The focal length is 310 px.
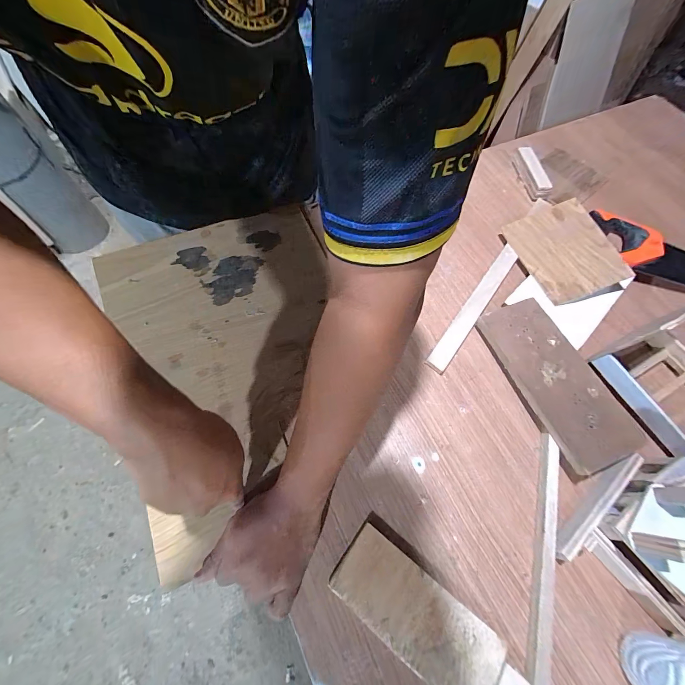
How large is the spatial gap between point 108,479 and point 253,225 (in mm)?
1025

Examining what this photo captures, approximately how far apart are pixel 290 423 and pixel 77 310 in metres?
0.259

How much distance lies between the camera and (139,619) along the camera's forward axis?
882 mm

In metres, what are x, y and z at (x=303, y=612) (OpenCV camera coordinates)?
(-0.041, 0.283, 0.323)

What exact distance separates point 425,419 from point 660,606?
295 mm

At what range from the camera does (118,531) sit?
966 mm

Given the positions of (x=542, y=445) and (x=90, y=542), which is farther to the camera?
(x=90, y=542)

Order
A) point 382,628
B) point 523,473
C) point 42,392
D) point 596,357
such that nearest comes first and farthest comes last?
point 42,392 → point 382,628 → point 523,473 → point 596,357

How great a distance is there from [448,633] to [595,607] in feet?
0.574

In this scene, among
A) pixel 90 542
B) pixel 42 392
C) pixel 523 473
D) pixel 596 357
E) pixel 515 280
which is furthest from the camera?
pixel 90 542

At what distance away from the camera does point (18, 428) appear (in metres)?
1.081

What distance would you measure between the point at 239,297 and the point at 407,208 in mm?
357

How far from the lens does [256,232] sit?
518 mm

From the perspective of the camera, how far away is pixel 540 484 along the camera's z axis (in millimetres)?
386

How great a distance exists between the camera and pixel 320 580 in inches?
13.25

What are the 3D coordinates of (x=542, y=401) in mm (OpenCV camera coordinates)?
(260, 76, 400)

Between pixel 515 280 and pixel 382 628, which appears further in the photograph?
pixel 515 280

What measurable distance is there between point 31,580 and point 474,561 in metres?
1.264

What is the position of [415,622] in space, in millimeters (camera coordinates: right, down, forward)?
(75, 290, 320)

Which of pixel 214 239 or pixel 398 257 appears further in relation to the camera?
pixel 214 239

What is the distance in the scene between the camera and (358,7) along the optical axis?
0.132m

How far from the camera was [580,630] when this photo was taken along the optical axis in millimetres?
332

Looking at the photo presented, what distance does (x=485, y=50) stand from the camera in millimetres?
132
